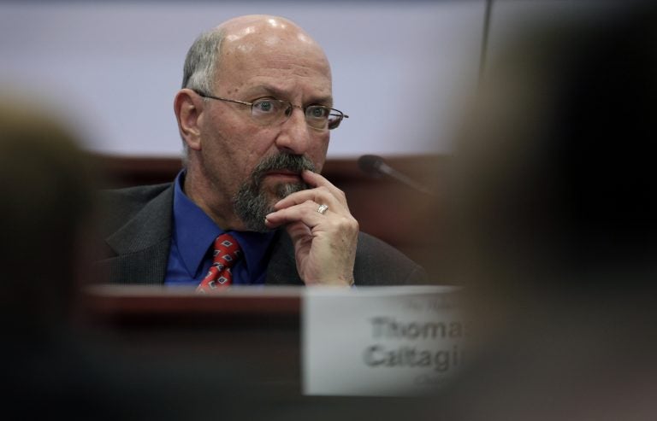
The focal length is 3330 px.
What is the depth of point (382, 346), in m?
2.462
